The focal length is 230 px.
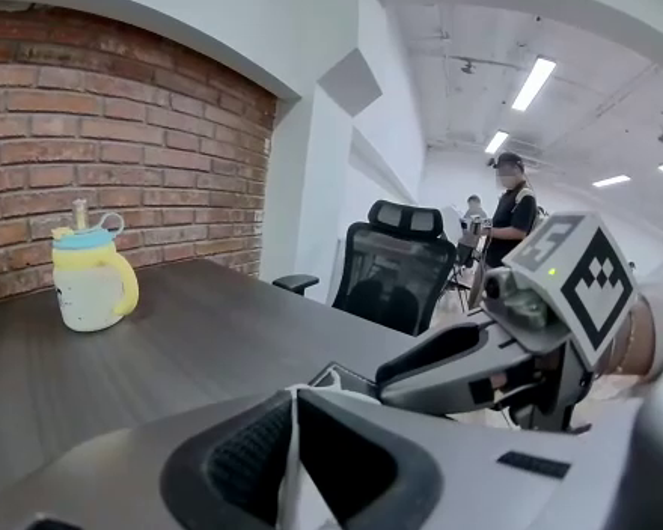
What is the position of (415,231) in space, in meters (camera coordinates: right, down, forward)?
(0.407, -0.166, 1.100)

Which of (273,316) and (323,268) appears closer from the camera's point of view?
(273,316)

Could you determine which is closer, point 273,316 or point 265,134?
point 273,316

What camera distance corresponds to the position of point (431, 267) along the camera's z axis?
3.362ft

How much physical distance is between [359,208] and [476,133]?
427.8 centimetres

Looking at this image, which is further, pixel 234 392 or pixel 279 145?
pixel 279 145

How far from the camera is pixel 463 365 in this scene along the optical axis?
0.13 meters

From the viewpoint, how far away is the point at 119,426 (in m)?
0.14

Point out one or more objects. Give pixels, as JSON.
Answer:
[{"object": "tissue", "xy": [300, 499]}]

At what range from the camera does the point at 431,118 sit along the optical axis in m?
4.27

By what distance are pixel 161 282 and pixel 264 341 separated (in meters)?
0.34

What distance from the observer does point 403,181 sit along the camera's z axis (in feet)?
10.52

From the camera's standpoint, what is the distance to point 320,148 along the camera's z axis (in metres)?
0.94

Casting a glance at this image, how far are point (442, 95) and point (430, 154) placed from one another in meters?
1.87

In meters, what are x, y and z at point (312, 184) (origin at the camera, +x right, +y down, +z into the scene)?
(-0.074, -0.348, 0.954)

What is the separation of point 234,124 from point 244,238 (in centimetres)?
45.8

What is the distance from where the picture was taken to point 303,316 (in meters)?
0.47

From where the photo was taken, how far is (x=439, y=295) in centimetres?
98.5
